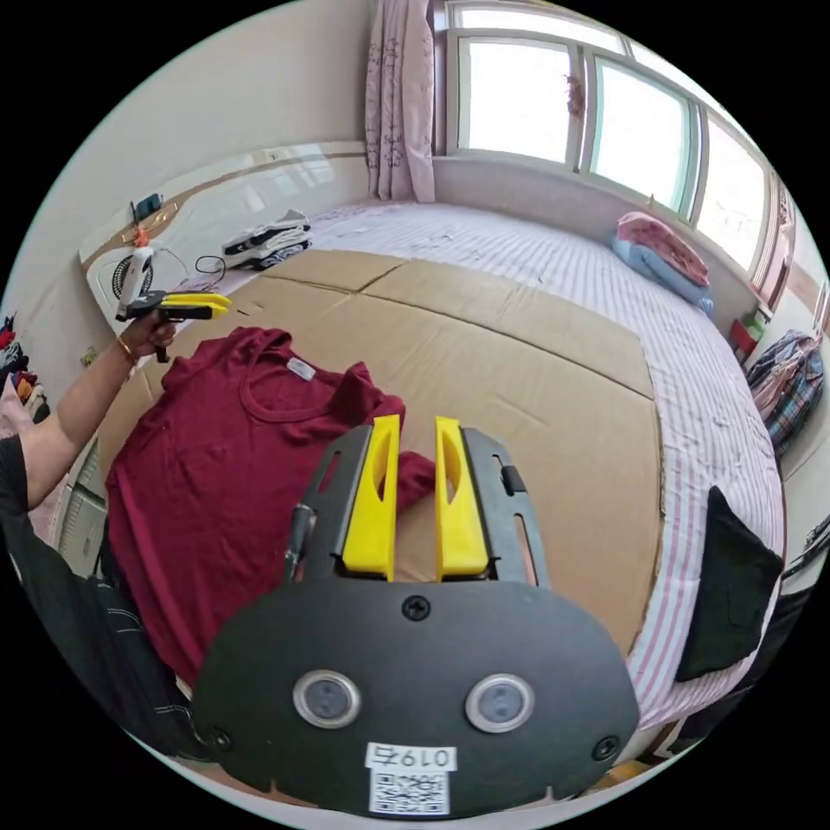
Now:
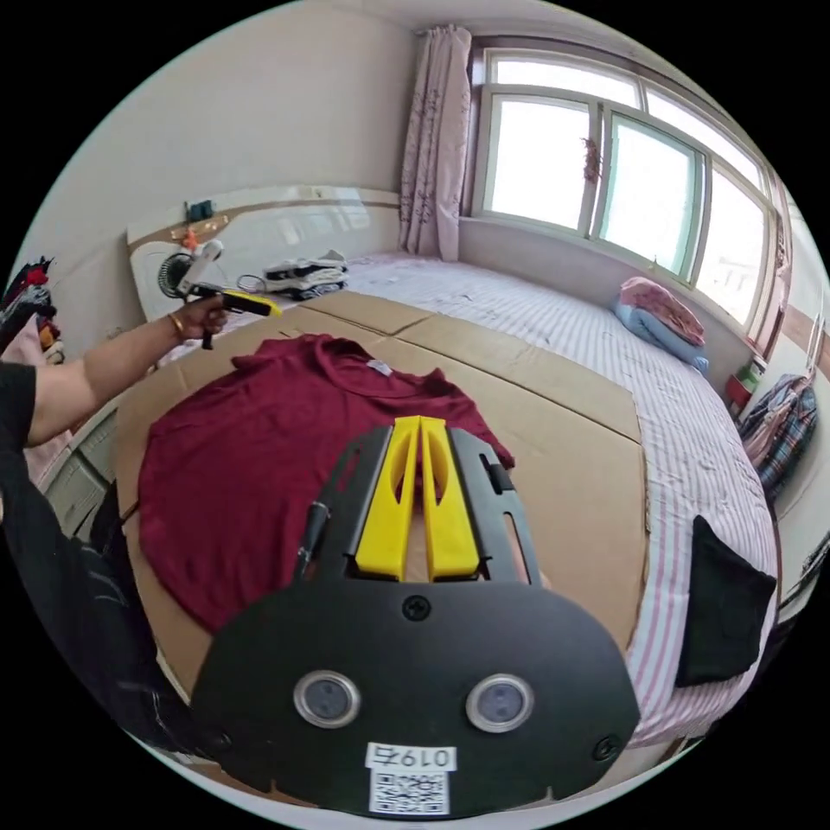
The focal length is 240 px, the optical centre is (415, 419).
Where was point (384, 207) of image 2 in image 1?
[349, 157]
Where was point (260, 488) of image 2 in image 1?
[226, 497]
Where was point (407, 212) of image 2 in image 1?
[375, 158]
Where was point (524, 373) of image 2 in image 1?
[515, 319]
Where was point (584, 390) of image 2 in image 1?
[586, 335]
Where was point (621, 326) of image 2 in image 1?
[620, 262]
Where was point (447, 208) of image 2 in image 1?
[418, 150]
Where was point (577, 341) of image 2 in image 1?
[573, 278]
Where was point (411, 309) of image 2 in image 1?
[382, 259]
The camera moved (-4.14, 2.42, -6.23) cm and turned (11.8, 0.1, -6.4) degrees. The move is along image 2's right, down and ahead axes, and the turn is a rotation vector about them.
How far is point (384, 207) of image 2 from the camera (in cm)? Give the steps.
Same point in image 1: (349, 157)
Lens distortion: too large to triangulate
Estimated depth ~ 149.6 cm
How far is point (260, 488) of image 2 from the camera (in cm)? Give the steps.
Same point in image 1: (226, 497)
Lens distortion: too large to triangulate
Estimated depth ~ 27.6 cm
